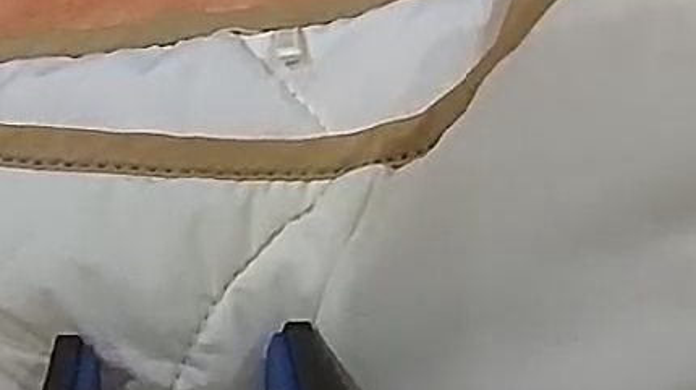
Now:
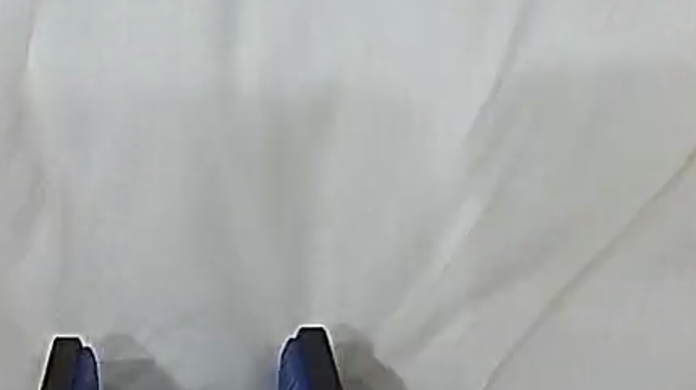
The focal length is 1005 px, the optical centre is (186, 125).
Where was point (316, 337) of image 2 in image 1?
moved
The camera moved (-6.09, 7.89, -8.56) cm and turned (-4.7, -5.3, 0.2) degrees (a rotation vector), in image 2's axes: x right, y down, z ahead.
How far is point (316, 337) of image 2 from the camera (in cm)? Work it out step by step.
In image 1: it moved, so can't triangulate
Depth: about 11.3 cm
